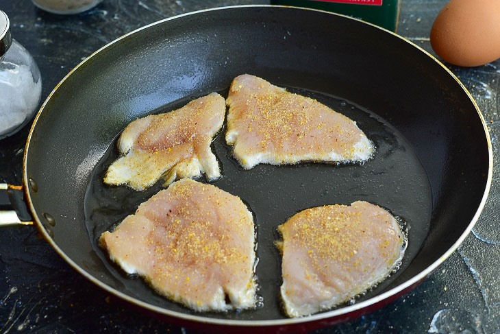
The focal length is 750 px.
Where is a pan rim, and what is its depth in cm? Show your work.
Position in the image: (290, 320)
Edges: (29, 207), (485, 197)
Apparent size = sqrt((485 - 29)^2 + (207 - 197)^2) = 456 px
Physical size ≈ 26.5 cm
Depth = focal length * physical size / apparent size = 750 * 26.5 / 456 = 43.6 cm
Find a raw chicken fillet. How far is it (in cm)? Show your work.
Position in the image: (190, 246)
Edges: (122, 221), (253, 271)
Apparent size = sqrt((253 - 122)^2 + (271 - 221)^2) = 140 px
Physical size ≈ 9.4 cm
Depth = focal length * physical size / apparent size = 750 * 9.4 / 140 = 50.4 cm
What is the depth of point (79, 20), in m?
0.745
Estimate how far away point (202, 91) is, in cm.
65.4
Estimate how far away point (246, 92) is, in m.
0.623
